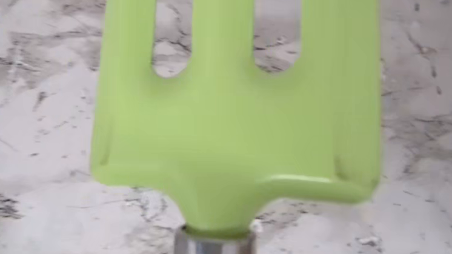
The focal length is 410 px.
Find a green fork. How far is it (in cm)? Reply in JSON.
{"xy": [235, 136], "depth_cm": 8.2}
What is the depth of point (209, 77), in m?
0.086
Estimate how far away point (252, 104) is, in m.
0.083
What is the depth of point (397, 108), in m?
0.235
